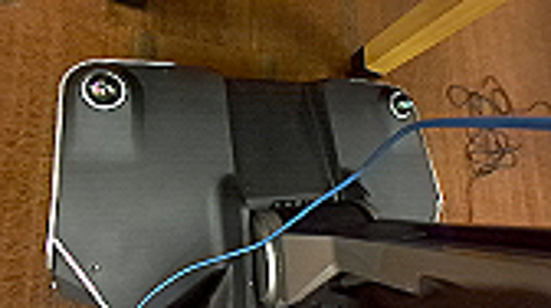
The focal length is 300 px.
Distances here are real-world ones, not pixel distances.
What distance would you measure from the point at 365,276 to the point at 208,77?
370mm

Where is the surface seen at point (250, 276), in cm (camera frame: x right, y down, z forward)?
(-3.2, 15.9, 38.6)

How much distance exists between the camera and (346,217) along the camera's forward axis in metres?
0.39

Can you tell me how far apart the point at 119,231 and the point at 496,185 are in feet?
4.24

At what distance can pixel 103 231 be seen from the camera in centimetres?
38.0

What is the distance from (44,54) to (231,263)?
2.001 feet

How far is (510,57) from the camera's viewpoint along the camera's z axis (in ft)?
4.38

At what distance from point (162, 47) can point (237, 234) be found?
542mm

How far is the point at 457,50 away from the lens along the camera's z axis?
3.920 feet

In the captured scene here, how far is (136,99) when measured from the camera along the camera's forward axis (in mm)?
425

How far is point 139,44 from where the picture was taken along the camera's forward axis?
71.3 cm

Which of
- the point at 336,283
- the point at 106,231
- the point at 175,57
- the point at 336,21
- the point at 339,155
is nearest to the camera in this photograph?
the point at 336,283

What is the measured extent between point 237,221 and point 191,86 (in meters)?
0.22

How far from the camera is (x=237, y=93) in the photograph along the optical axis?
531 mm

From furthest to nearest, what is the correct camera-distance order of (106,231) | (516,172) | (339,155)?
(516,172) → (339,155) → (106,231)

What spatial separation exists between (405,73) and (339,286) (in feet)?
3.13

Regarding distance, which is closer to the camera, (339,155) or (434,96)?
(339,155)

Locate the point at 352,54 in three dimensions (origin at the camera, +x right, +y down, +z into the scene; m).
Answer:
(0.254, -0.331, 0.978)

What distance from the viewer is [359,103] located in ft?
1.88

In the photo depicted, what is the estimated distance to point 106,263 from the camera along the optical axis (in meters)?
0.38

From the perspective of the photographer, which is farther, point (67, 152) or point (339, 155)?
point (339, 155)

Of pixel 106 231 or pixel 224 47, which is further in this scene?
pixel 224 47

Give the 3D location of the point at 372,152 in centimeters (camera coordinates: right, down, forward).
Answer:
(18.2, -0.4, 55.9)
